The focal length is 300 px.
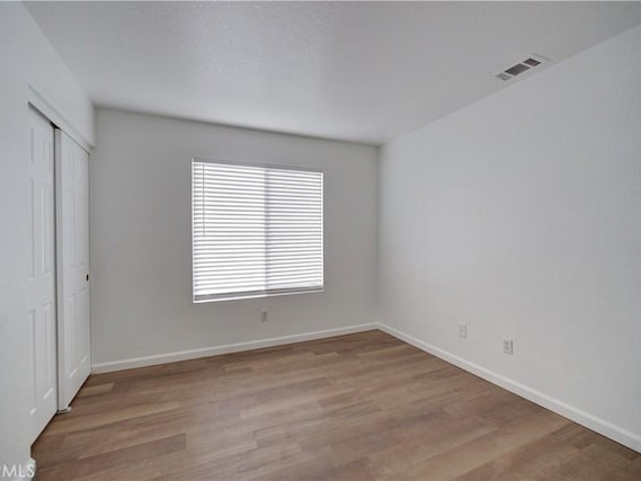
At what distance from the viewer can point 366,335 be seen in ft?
13.3

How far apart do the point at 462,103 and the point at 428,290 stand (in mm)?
1960

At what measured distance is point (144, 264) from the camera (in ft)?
9.86

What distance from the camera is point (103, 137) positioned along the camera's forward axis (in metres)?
2.82

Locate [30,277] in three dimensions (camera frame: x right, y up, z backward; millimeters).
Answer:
(-1779, -227, -1769)

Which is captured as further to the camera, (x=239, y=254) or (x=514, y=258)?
(x=239, y=254)

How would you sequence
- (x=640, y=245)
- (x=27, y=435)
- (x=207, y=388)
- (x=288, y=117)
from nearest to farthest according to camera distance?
(x=27, y=435)
(x=640, y=245)
(x=207, y=388)
(x=288, y=117)

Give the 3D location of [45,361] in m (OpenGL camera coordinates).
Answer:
(-1.87, -0.82, -1.96)

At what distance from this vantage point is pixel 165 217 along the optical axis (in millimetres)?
3077

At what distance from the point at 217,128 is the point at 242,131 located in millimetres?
274

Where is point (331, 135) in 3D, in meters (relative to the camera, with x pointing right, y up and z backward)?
(0.13, 1.31, -3.77)

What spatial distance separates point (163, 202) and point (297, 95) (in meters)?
1.73

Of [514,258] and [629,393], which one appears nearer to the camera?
[629,393]

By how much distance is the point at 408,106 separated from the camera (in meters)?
2.97

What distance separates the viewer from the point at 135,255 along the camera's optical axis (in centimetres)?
296

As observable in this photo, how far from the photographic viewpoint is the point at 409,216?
3772 millimetres

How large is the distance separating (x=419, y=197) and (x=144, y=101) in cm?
303

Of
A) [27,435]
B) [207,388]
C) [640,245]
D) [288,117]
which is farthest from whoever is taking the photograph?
[288,117]

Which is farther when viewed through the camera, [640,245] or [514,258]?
[514,258]

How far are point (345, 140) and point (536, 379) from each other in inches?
125

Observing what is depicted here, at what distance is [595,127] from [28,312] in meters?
3.80

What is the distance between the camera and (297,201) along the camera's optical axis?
12.5ft

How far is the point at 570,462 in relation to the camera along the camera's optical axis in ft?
6.05
